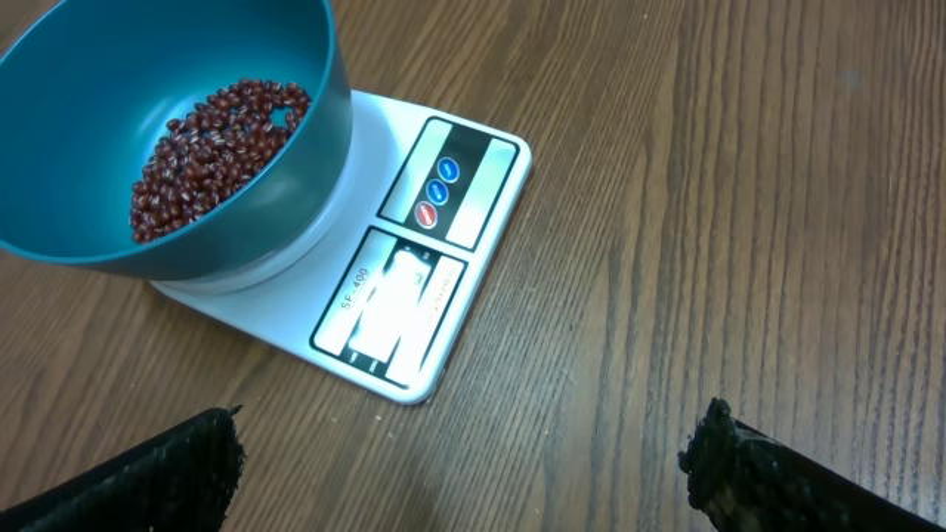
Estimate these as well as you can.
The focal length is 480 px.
Query: Which is nearer to the fingers' tips: the white scale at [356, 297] or the teal bowl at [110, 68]?
A) the teal bowl
B) the white scale
Result: B
